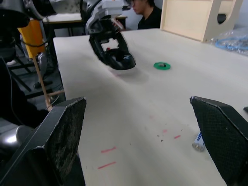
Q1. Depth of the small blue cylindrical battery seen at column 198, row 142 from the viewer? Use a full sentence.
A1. The depth at the small blue cylindrical battery seen at column 198, row 142 is 19.7 centimetres.

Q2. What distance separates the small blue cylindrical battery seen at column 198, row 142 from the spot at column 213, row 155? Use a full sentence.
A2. Taking depth into account, the small blue cylindrical battery seen at column 198, row 142 and the spot at column 213, row 155 are 13.5 centimetres apart.

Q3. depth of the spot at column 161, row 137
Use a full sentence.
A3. The camera sees the spot at column 161, row 137 at a depth of 21.2 centimetres.

